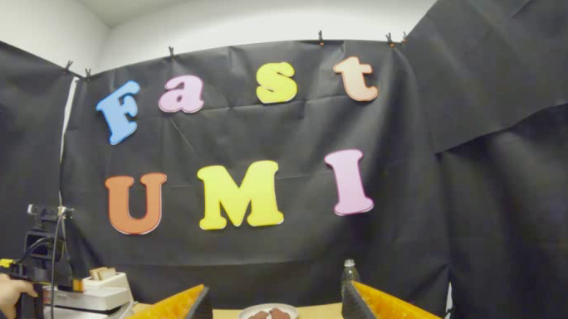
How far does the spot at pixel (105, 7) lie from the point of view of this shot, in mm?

1789 millimeters

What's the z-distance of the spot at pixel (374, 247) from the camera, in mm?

1064 millimeters

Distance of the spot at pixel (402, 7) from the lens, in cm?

181.7 centimeters

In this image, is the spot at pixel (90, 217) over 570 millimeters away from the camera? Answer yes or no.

yes

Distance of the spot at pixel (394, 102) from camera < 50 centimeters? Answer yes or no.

no

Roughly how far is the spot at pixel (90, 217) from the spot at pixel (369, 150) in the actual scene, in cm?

136.1 centimeters

